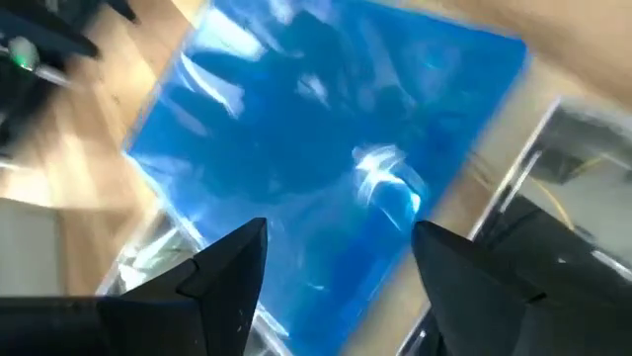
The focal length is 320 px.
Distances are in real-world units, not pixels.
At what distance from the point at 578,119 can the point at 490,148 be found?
0.032 metres

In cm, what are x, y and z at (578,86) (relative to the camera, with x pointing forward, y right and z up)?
(12.6, 10.4, 3.8)

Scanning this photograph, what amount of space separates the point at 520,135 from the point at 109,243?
0.875ft

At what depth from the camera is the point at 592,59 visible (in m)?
0.126

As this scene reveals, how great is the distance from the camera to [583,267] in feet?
0.364

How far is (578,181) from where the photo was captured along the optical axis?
11.8cm

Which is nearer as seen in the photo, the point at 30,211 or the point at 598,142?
the point at 598,142

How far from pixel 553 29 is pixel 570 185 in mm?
69

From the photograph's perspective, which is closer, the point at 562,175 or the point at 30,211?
the point at 562,175

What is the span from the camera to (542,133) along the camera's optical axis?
5.03 inches

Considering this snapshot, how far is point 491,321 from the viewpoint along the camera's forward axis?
0.067 meters

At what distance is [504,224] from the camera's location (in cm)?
12.6

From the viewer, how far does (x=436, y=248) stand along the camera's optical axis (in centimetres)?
8.9

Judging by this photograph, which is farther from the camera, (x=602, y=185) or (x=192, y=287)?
(x=602, y=185)

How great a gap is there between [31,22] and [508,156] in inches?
9.22

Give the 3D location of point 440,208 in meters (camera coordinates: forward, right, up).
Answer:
(0.138, 0.053, -0.012)

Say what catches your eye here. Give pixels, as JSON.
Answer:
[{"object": "case", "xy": [326, 148]}]

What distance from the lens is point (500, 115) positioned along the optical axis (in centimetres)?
13.7
